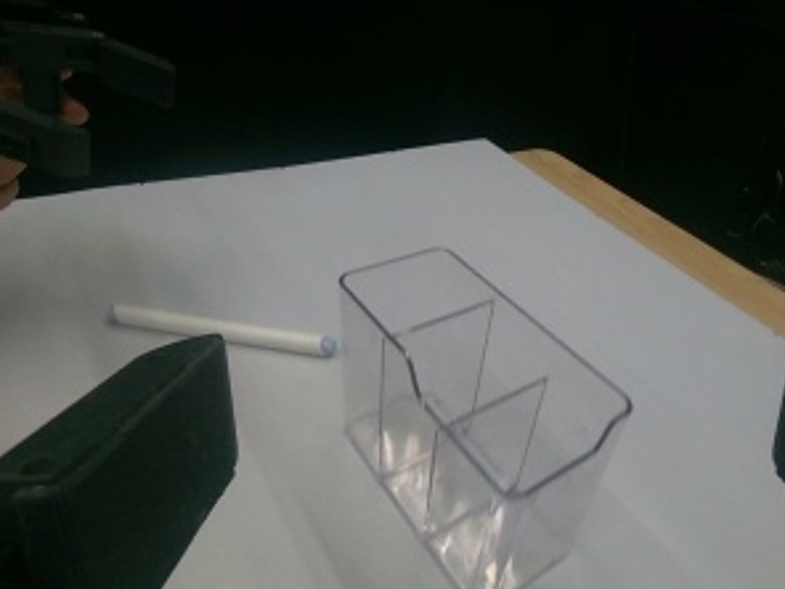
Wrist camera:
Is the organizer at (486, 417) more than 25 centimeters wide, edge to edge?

no

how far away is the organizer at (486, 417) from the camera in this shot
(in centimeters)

25.1

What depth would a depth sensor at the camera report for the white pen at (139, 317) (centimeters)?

36.7

